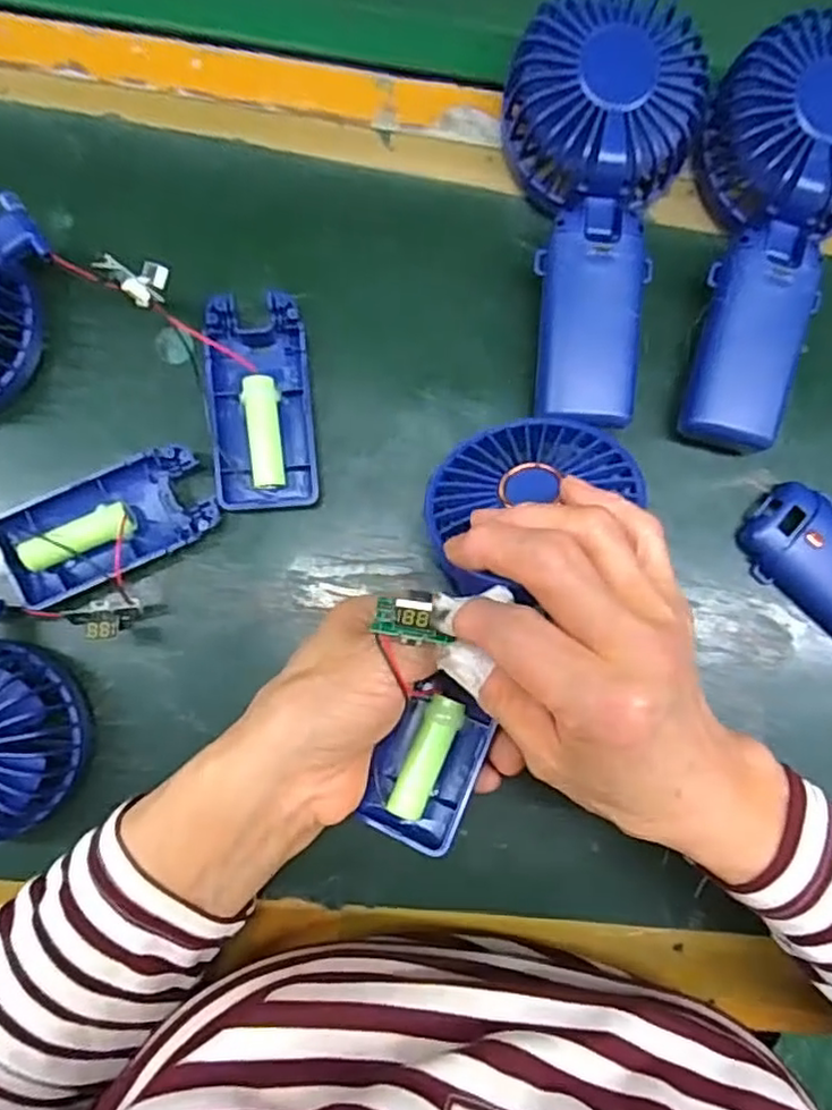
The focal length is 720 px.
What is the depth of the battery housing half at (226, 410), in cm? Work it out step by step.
Endpoints: (267, 292), (287, 509)
Actual span ≈ 9.9 cm
Span in pixels = √((287 - 267)² + (509 - 292)²) = 218 px
Depth = focal length × actual span / span in pixels = 720 × 9.9 / 218 = 32.7 cm
